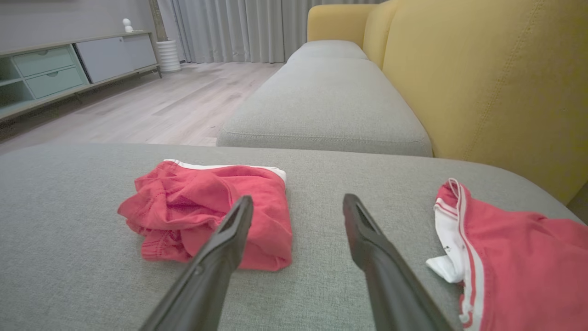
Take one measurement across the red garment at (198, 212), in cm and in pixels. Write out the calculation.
Real size ≈ 16.2 cm
Opposite edges: (119, 206), (290, 220)
Size in the image = √((290 - 119)² + (220 - 206)²) = 172 px
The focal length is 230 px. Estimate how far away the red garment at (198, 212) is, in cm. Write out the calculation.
Depth = focal length · real size / size in the image = 230 · 16.2 / 172 = 21.7 cm
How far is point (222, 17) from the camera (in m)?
3.189
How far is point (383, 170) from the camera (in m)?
0.348
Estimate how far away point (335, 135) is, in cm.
54.1
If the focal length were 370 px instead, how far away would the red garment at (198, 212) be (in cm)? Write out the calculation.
Depth = focal length · real size / size in the image = 370 · 16.2 / 172 = 34.8 cm
